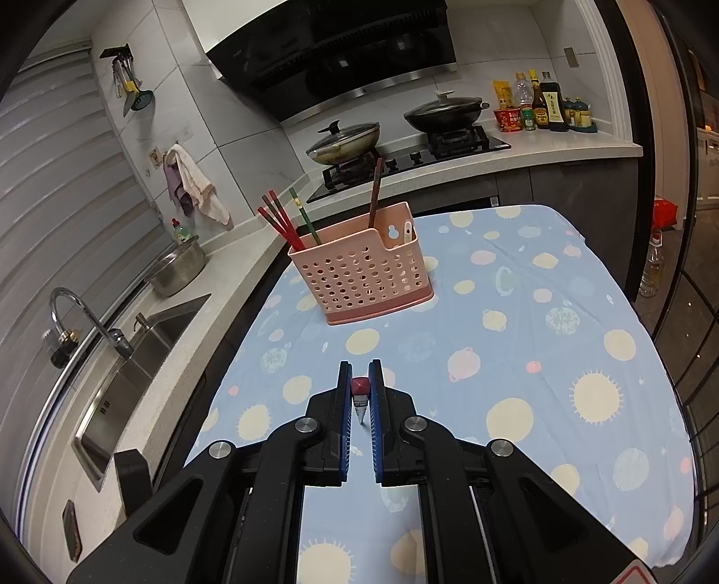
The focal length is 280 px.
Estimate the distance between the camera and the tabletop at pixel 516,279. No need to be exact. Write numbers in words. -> Thirty-eight centimetres.
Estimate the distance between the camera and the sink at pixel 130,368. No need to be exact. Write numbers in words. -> Sixty-five centimetres.
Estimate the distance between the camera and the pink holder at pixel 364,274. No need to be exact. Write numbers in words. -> Forty centimetres.
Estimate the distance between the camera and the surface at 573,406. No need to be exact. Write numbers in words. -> Twenty-one centimetres.
